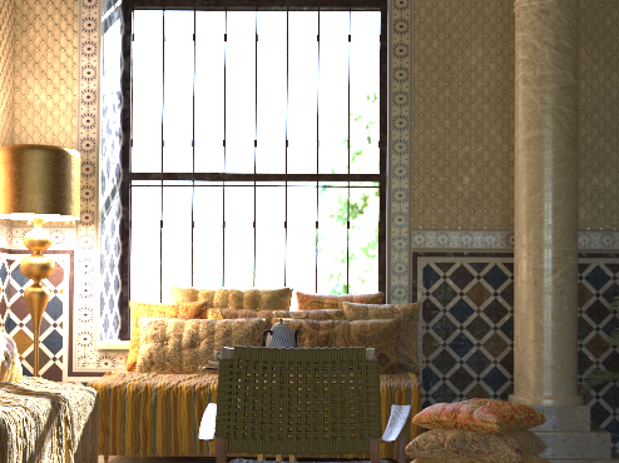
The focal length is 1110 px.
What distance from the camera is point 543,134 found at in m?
9.83

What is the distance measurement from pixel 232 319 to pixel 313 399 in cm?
594

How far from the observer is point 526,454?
8.62 meters

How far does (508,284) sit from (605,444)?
195 cm

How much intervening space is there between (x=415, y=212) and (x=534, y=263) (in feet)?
4.82

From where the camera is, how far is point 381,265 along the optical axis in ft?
38.4

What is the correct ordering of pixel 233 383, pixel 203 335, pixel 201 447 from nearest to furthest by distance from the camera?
pixel 233 383 < pixel 201 447 < pixel 203 335

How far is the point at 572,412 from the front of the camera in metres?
9.57

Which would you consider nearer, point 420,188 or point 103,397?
point 103,397

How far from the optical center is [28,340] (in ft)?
35.8

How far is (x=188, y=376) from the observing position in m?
9.88

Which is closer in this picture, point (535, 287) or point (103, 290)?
point (535, 287)

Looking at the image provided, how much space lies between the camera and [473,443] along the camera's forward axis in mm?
8218

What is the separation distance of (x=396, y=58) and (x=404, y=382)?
10.8 ft

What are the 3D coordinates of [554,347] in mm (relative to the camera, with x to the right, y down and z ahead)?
(2167, 1025, 9677)

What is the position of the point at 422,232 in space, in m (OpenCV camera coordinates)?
(1.10, 0.01, 10.75)

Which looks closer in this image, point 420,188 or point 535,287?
point 535,287

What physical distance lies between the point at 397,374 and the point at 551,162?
235cm

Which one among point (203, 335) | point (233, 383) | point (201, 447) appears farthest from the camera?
point (203, 335)

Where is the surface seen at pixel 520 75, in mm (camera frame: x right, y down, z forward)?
(1912, -1409, 10028)

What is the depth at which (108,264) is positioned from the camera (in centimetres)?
1132

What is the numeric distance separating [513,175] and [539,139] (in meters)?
0.95

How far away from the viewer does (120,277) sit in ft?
38.9
